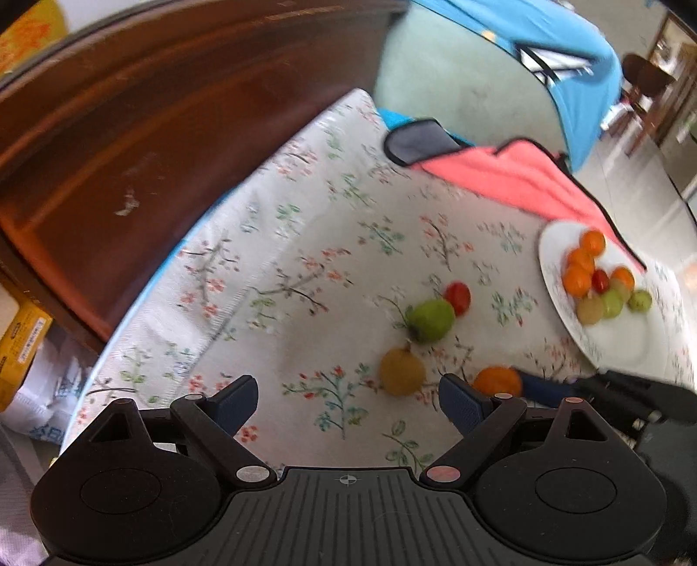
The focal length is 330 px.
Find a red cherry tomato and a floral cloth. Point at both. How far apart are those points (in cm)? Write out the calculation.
Red cherry tomato: pixel (458, 295), depth ≈ 22.2 cm
Floral cloth: pixel (291, 289), depth ≈ 22.6 cm
Difference across the image ≈ 11.8 cm
Depth difference = 22.6 - 22.2 = 0.4 cm
Distance = sqrt(difference across the image^2 + depth difference^2) = sqrt(11.8^2 + 0.4^2) = 11.8 cm
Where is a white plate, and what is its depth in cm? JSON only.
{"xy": [627, 342], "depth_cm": 24.0}
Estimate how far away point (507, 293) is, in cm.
24.9
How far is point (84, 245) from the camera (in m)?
0.129
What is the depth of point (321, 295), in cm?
22.5
